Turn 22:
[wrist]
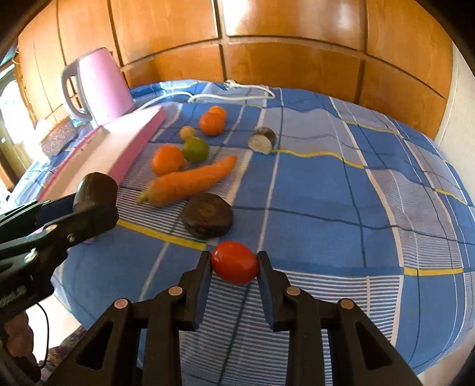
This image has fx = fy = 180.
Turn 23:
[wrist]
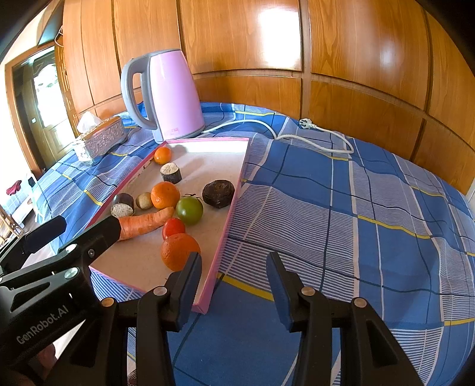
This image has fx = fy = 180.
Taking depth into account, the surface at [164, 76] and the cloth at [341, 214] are 43.6 cm apart.
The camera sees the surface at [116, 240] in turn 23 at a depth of 10.8 cm.
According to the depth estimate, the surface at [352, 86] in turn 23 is 32.7 cm from the camera.
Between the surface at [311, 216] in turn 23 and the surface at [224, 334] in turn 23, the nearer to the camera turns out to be the surface at [224, 334] in turn 23.
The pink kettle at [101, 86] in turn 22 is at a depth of 29.5 cm.
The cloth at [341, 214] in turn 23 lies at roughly 22.7 cm from the camera.
